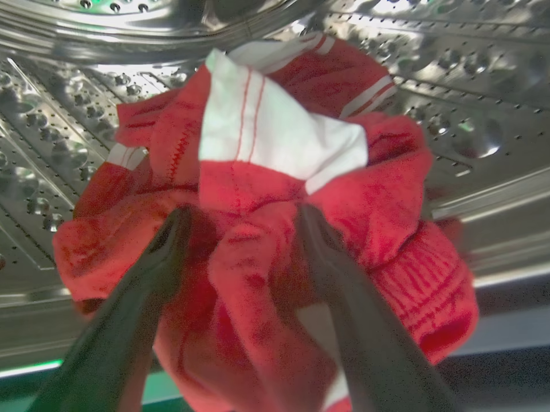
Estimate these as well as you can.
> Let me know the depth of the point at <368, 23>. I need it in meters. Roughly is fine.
0.26 meters
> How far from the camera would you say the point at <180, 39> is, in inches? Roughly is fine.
11 inches
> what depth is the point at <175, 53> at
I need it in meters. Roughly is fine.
0.27 meters
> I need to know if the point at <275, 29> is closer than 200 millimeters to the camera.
no
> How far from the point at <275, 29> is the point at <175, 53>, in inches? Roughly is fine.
4 inches
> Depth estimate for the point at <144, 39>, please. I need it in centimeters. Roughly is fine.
27 centimeters
